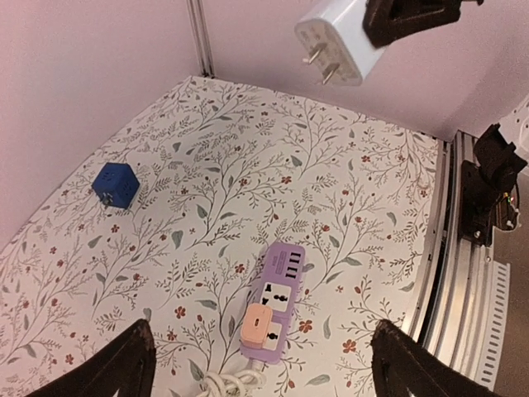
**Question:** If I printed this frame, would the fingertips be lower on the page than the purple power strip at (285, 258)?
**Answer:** yes

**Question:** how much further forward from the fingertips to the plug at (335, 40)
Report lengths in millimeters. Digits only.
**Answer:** 67

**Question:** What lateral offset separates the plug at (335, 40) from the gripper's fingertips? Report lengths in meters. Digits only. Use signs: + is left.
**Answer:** -0.032

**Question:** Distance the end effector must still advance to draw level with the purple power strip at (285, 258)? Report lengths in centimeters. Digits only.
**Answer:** 23.4

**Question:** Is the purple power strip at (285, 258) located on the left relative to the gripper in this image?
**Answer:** no

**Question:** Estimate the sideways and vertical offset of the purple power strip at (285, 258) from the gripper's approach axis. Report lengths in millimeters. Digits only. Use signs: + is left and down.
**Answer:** -30, 142

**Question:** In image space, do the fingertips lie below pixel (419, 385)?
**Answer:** no

